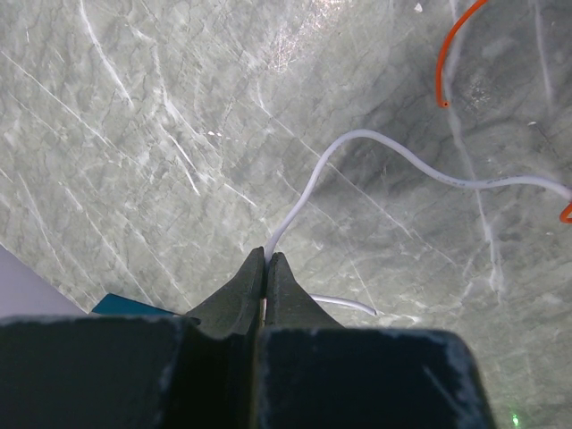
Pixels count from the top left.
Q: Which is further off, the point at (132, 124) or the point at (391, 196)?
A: the point at (132, 124)
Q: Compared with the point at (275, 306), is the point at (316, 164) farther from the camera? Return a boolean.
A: true
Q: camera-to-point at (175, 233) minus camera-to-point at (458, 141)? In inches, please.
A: 3.3 inches
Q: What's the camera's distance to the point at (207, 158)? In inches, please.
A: 7.1 inches
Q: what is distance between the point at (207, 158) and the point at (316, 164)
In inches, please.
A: 2.3 inches
